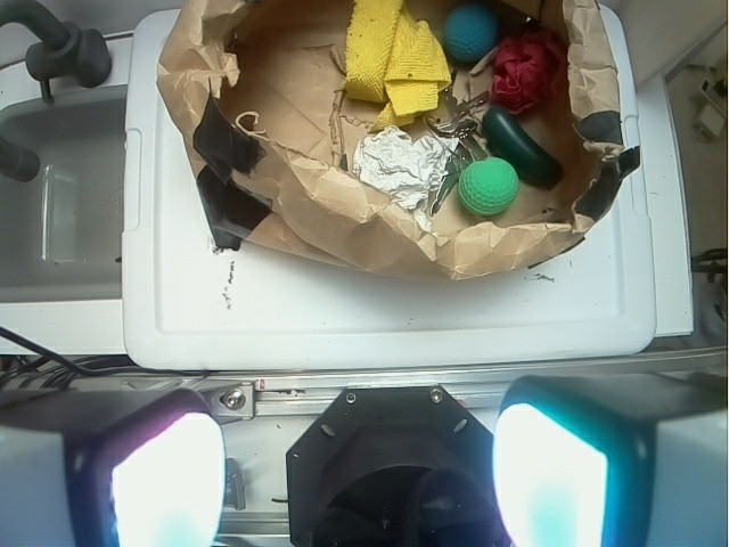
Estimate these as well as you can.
**What's the z-distance of the spot at pixel column 387, row 96 from the camera, in centimeters? Number only.**
27.2

**I want to know how far the spot at pixel column 387, row 96 is from the spot at pixel column 445, row 197. Report lengths in centimeters. Number only.**
8.6

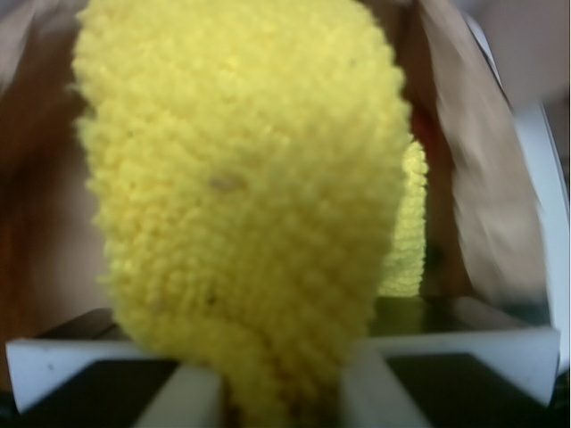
**What's the z-distance of the spot at pixel column 19, row 214 from the camera, in centimeters? Number only.**
16.9

**I want to know how far the spot at pixel column 97, row 267 is from the spot at pixel column 61, row 272. Report lengths in centimeters. Number only.**
2.3

